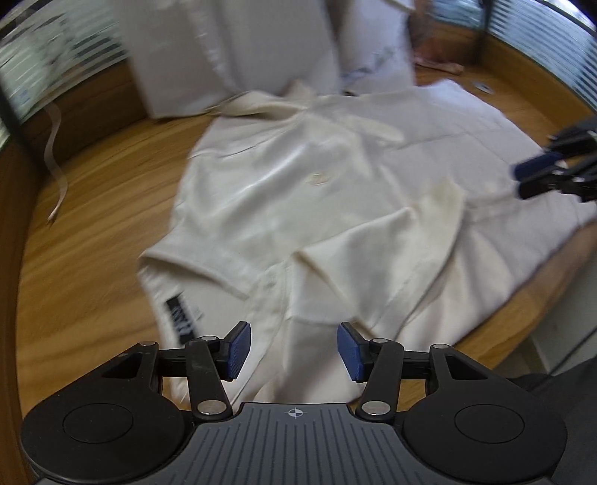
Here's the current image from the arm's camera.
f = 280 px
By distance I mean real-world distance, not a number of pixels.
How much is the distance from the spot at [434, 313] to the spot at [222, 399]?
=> 22.3cm
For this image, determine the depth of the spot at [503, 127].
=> 37.8cm
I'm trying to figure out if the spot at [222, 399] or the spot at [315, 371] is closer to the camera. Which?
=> The spot at [222, 399]
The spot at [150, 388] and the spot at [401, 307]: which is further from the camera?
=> The spot at [401, 307]
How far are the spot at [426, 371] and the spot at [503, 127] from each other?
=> 54.6cm
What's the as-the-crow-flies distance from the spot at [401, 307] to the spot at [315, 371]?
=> 9.3cm
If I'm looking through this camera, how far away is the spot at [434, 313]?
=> 23.0cm
